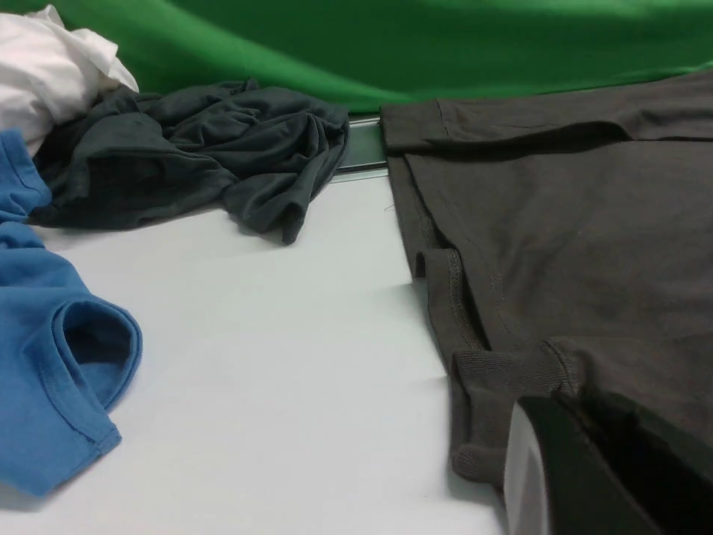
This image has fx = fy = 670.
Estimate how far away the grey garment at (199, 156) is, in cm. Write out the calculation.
Actual size ≈ 22.9 cm
Edge pixels: (43, 145), (337, 166)
Size in pixels = √((337 − 43)² + (166 − 145)²) = 295 px
Distance = focal length × actual size ÷ size in pixels = 670 × 22.9 ÷ 295 = 52.0 cm
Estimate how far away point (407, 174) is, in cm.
51.9
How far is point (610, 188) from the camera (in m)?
0.48
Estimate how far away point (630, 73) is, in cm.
65.6
